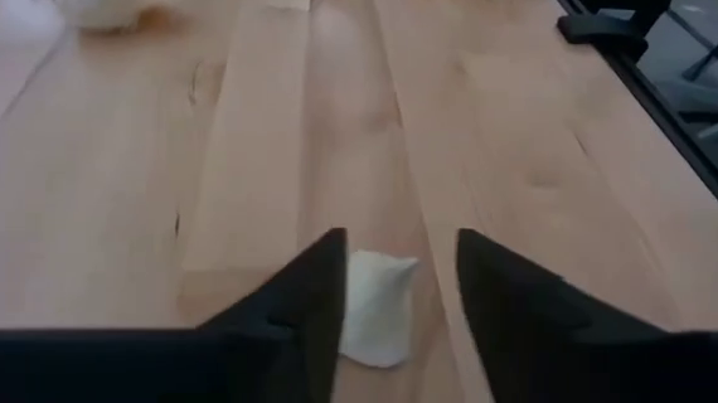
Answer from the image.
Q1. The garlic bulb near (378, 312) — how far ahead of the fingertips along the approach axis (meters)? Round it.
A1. Roughly 0.02 m.

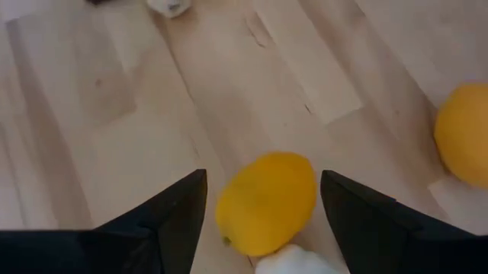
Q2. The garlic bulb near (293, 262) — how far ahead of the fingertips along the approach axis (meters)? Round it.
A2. Roughly 0.02 m.

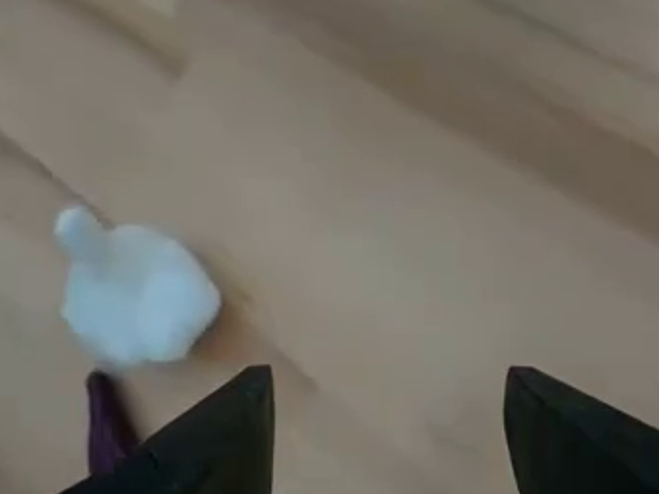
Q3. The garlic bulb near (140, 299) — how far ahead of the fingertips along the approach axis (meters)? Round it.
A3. Roughly 0.12 m.

